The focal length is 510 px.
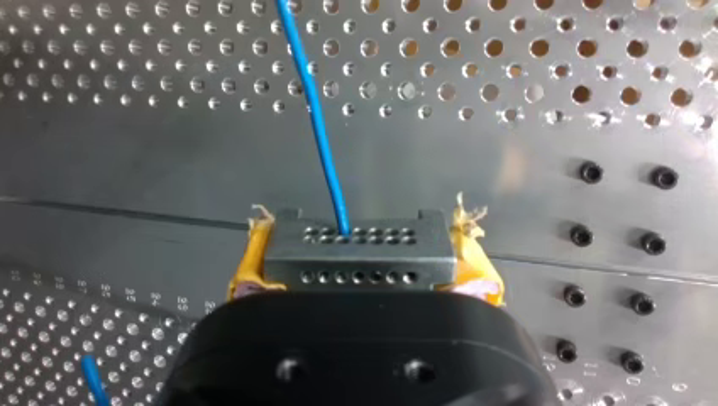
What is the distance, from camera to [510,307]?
26.3 cm

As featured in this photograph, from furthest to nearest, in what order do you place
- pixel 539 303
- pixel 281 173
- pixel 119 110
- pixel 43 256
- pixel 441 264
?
pixel 43 256
pixel 119 110
pixel 281 173
pixel 539 303
pixel 441 264

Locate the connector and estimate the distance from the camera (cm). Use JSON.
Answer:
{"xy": [356, 254], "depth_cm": 11.5}

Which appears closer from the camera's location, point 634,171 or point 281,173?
point 634,171

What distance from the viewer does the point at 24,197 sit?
1.132 ft

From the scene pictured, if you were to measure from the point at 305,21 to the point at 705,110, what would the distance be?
0.622ft

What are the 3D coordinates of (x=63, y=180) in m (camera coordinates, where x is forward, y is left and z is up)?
(0.332, 0.191, 0.019)

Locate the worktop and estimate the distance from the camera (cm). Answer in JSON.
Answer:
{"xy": [127, 170], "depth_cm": 31.5}

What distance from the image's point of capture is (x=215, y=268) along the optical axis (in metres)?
0.31

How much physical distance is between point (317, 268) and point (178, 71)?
0.714 feet

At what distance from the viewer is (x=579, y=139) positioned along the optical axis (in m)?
0.24

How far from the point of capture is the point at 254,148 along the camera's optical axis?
28.6cm

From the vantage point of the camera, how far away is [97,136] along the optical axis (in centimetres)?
31.6

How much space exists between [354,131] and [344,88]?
0.073 feet

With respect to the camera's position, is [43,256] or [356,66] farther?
[43,256]

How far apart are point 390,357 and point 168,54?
0.869ft

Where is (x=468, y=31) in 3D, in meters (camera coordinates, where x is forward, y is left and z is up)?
(0.240, -0.052, 0.084)

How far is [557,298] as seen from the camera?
0.26 meters

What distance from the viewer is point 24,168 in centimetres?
34.0
